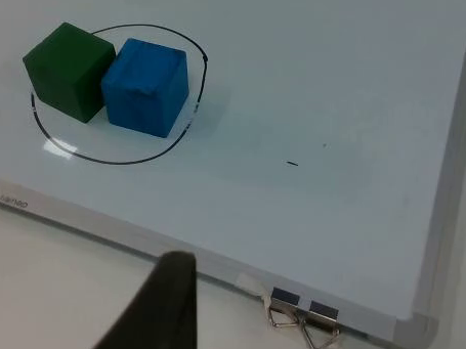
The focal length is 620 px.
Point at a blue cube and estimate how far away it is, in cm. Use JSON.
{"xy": [145, 81], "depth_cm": 45.1}
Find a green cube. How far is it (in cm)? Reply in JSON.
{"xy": [71, 60], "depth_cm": 46.9}
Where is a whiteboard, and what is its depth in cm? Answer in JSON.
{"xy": [304, 170], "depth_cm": 46.4}
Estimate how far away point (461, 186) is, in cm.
45.8
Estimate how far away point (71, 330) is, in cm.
39.0
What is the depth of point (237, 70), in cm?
53.3
